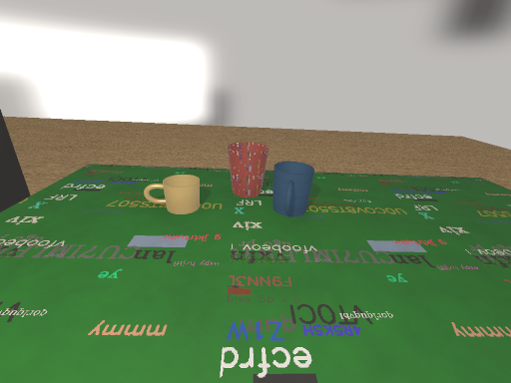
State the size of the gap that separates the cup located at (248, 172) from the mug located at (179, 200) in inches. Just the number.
3.1
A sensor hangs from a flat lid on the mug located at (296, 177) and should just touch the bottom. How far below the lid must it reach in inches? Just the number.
3.4
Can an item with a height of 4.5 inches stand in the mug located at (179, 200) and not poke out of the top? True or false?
False.
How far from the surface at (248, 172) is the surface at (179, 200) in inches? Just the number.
6.1
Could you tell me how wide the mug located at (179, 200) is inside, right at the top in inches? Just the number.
2.6
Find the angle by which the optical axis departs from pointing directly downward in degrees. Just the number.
66
